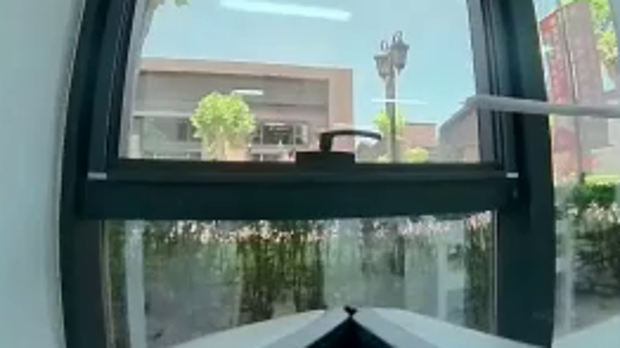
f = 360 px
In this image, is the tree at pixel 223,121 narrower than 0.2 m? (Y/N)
Y
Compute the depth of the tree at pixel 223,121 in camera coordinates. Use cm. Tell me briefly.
The depth of the tree at pixel 223,121 is 66.4 cm.
